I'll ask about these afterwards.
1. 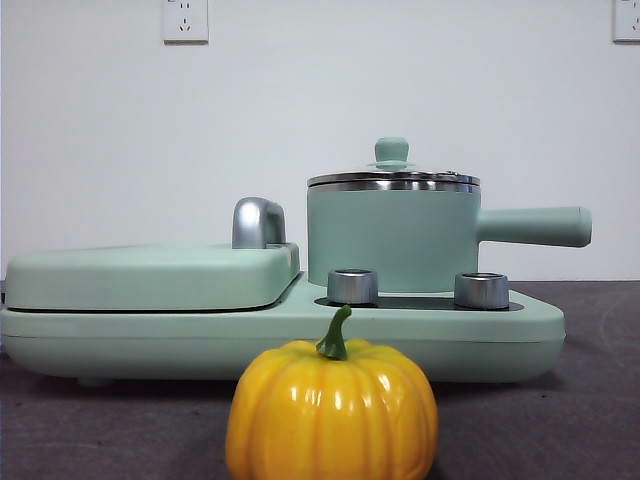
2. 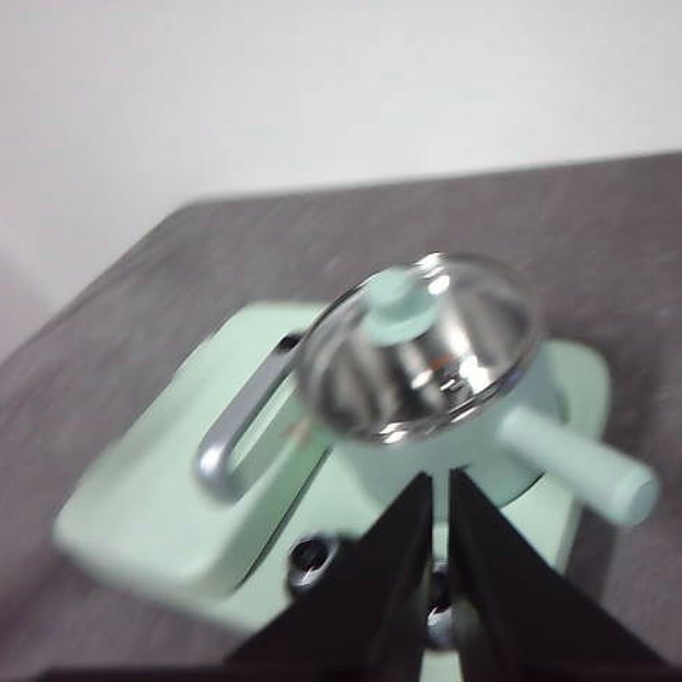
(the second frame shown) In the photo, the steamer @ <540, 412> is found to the right of the gripper.
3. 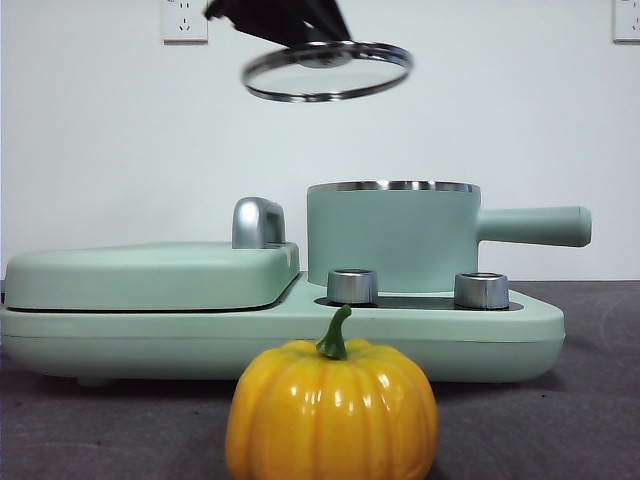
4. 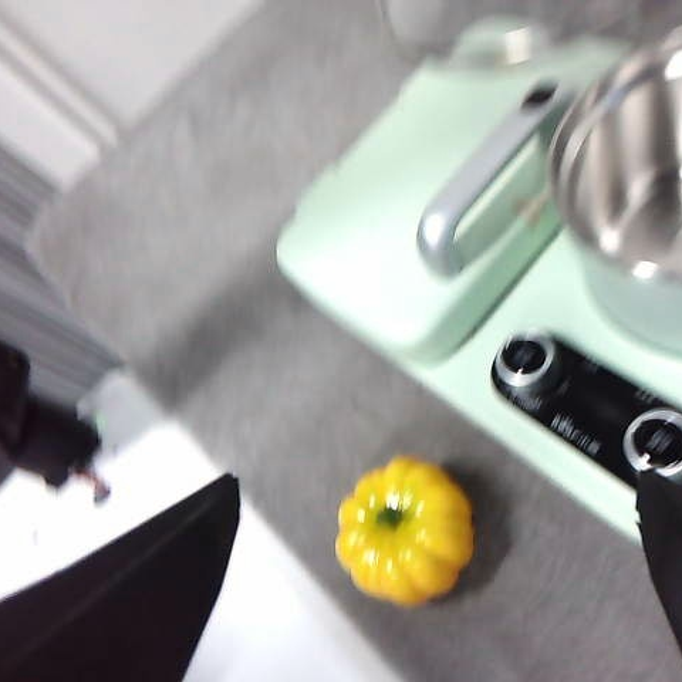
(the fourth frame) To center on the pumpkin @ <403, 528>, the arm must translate left.
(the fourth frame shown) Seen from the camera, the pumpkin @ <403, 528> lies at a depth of 359 mm.
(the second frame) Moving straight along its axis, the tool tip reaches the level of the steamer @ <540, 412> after 224 mm.
